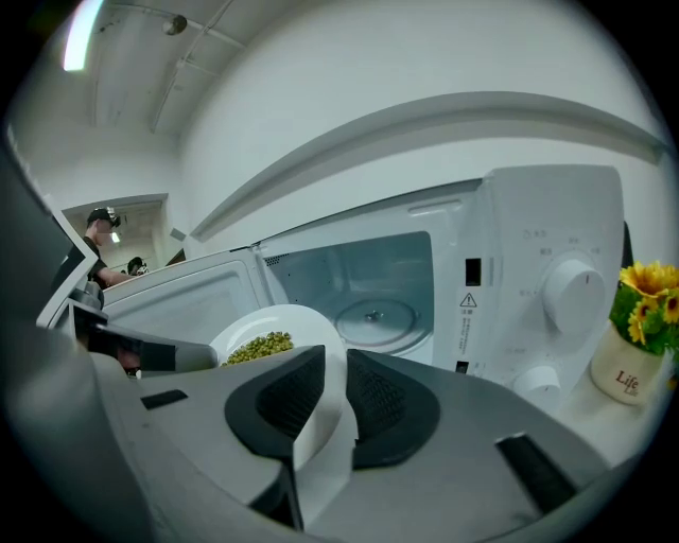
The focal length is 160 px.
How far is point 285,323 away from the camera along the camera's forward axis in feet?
0.476

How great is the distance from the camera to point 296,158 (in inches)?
32.23

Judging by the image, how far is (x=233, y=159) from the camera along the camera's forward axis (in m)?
0.959

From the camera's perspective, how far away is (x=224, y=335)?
143 millimetres

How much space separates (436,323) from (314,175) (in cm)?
100.4

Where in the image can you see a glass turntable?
(375,315)

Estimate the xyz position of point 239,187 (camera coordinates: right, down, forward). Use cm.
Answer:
(-73.7, -62.0, 100.6)

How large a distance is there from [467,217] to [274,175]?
46.75 inches

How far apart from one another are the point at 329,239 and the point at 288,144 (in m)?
0.908

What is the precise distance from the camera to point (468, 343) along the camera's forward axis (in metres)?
0.116

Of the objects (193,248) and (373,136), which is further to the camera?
(193,248)

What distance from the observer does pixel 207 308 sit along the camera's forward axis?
0.229 meters

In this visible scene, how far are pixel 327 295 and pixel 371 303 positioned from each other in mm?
131

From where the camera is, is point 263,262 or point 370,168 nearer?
point 263,262

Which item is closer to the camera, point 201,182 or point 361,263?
point 361,263

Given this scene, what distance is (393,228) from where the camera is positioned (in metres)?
0.132

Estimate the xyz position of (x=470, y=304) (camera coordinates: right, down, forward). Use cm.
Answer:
(10.9, 2.9, 10.9)

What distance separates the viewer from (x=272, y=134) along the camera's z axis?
75.7 cm
